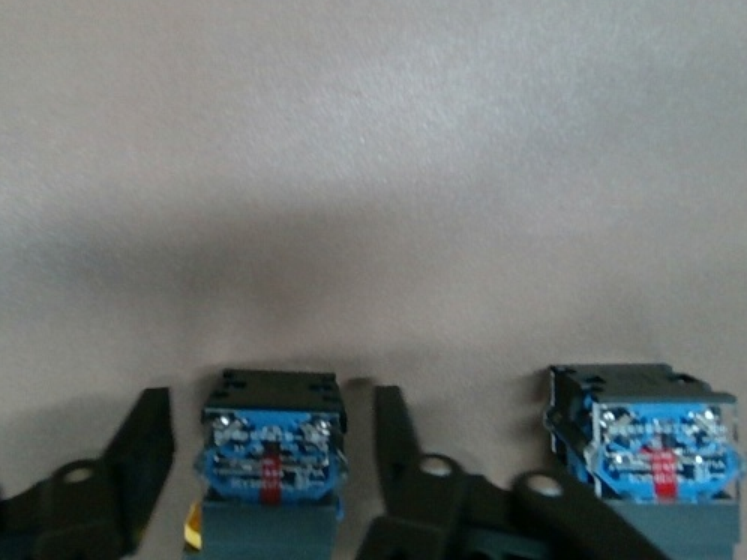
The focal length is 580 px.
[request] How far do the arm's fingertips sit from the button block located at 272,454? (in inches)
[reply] About 1.1 inches.
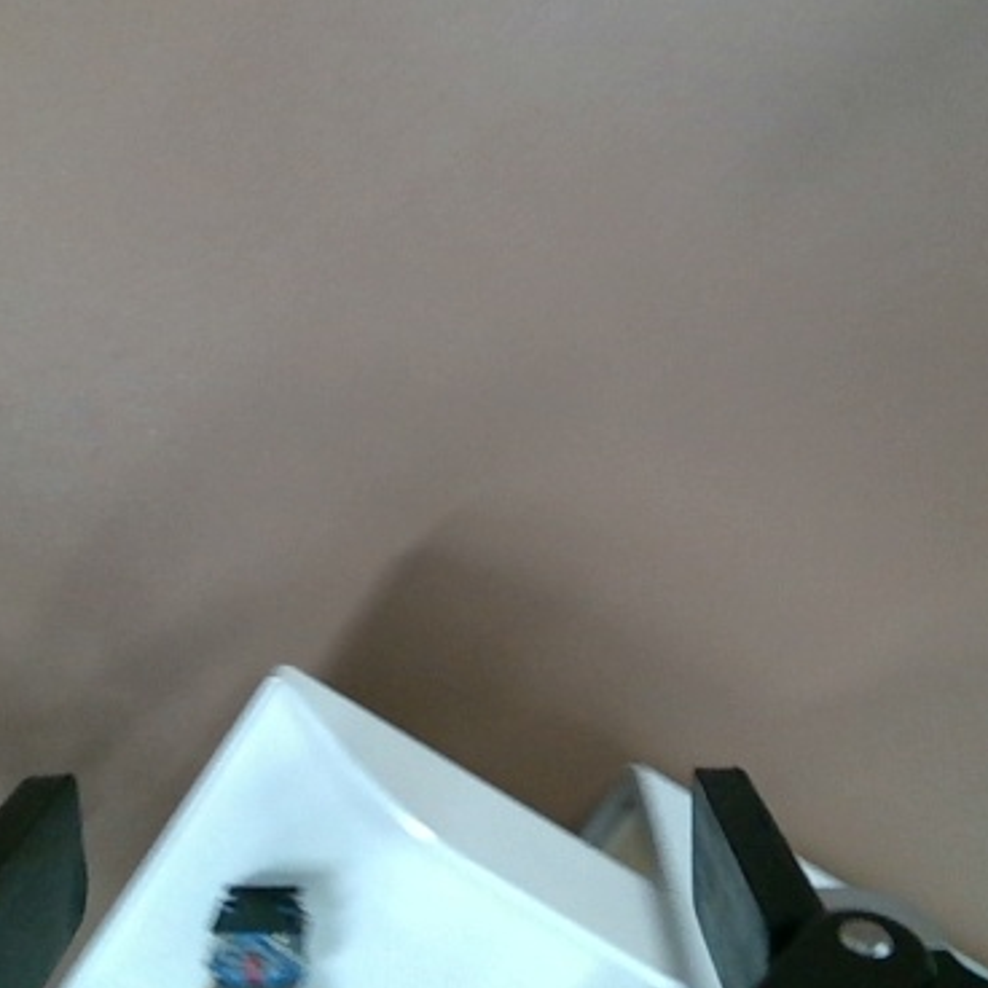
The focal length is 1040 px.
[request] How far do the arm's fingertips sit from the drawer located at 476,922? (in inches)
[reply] About 12.4 inches.
